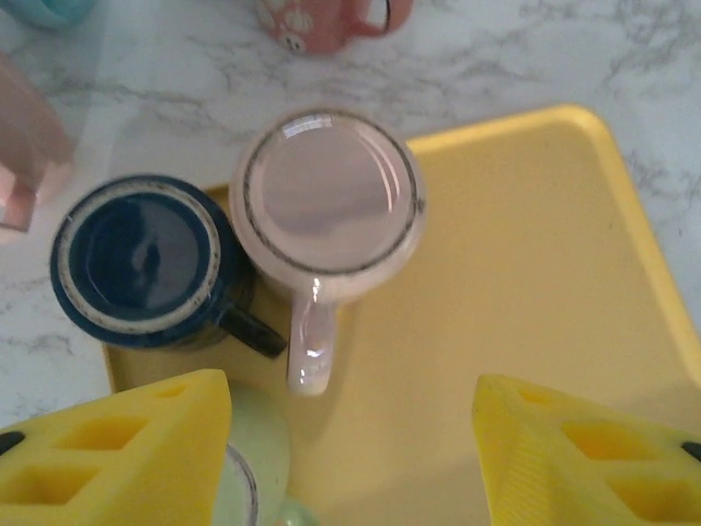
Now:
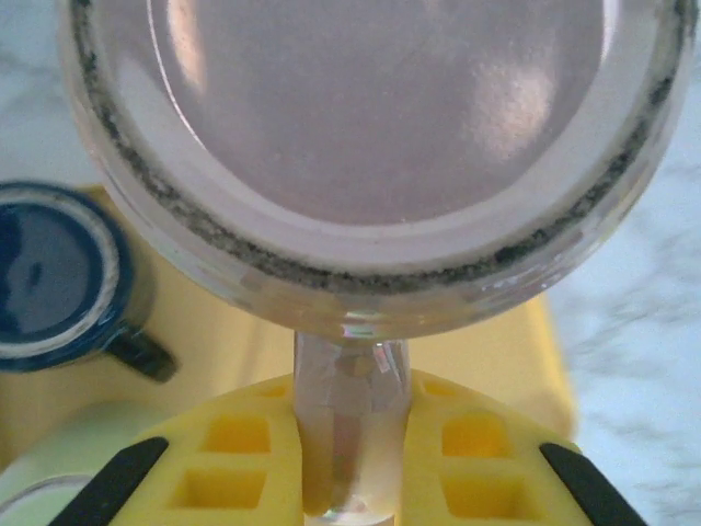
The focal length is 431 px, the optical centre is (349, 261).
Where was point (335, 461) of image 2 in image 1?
on the gripper
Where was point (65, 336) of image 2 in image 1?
[182, 310]
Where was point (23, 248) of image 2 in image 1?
[143, 230]
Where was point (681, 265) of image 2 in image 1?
out of view
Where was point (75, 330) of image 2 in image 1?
[190, 304]
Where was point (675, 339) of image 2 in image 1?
out of view
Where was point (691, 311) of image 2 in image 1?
out of view
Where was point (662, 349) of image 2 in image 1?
out of view
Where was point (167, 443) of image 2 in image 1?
on the gripper
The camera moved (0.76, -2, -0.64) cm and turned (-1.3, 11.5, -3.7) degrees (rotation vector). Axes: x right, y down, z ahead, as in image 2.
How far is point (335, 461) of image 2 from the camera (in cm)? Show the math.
Match in image 1: it moves with the camera, so can't triangulate
Estimated depth ≈ 5.9 cm
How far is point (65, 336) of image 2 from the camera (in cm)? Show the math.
Match in image 1: (182, 310)
Lens distortion: small
With the camera's turn undone = (182, 310) rotated by (1.3, -11.5, 3.7) degrees = (70, 290)
Parallax in y = 290 - 336 = -46 px
Pixels from centre = 290 - 261 = 29 px
Depth = (focal length * move down - pixels from centre * move ahead) / parallax = (431 * (-2) - 29 * (-0.64)) / (-46) = (-862 - (-18.56)) / (-46) = -843.44 / (-46) = 18.3 cm
